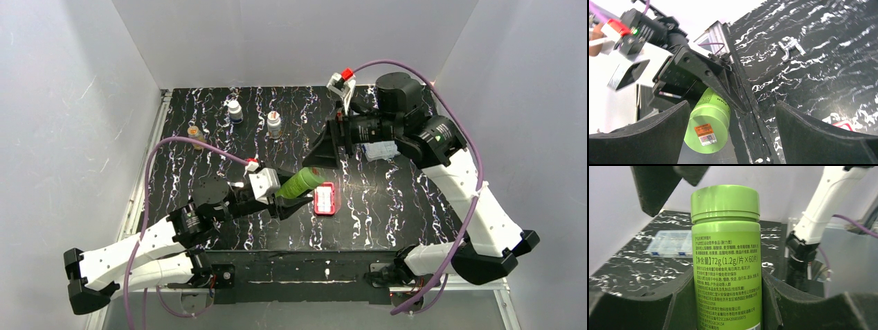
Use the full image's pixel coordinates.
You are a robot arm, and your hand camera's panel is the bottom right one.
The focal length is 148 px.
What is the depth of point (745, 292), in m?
0.09
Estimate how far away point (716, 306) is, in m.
0.09
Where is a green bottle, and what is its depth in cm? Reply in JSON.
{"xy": [727, 265], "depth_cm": 8.7}
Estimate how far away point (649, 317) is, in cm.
5.4
